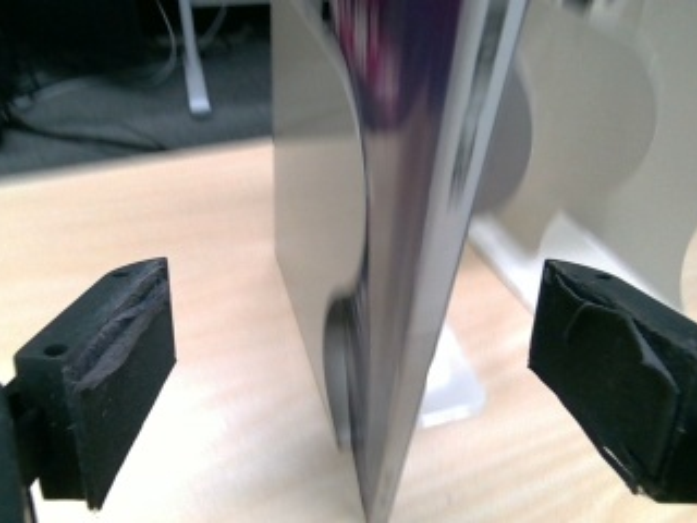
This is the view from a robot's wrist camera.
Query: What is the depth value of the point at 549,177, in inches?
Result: About 11 inches.
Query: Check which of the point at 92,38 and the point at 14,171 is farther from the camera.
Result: The point at 92,38.
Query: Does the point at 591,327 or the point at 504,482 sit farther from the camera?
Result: The point at 504,482.
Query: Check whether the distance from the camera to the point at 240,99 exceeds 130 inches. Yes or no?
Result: No.
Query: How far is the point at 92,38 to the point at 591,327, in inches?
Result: About 77 inches.
